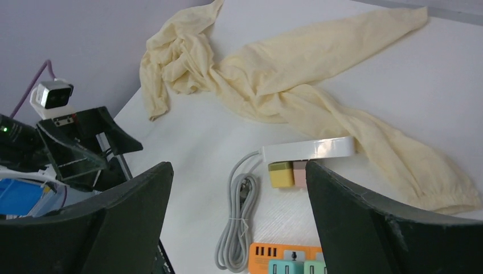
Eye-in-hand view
[request] To center the gripper on the cream cloth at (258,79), go left or right?
[reply] I'm going with right.
[request] How much does the wrist need to advance for the fingertips to be even with the orange power strip (inches)?
[reply] 1.1 inches ahead.
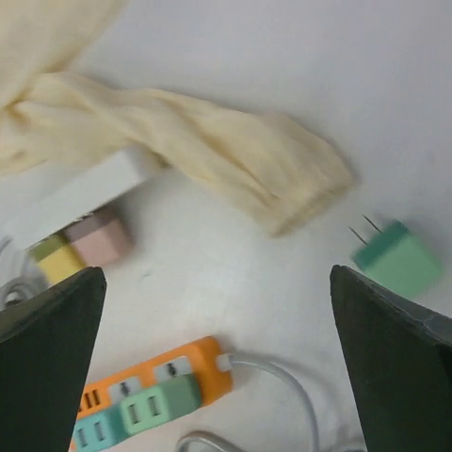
[request] To center the gripper on the white power strip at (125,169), go left or right?
[reply] I'm going with left.
[request] How much does the wrist need to advance for the fingertips to be even with the white power strip (inches)?
[reply] 6.6 inches ahead.
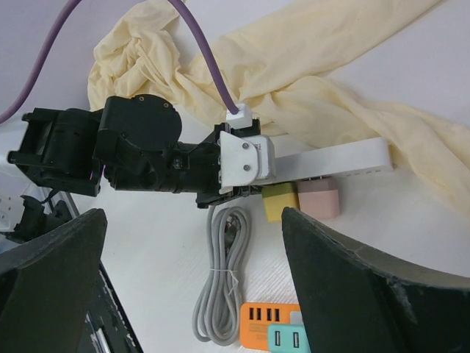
[request] To center the gripper on the orange power strip, go left or right?
[reply] I'm going with right.
[request] How much does the wrist need to advance for the fingertips to be even with the orange power strip (inches)?
[reply] 1.0 inches ahead.
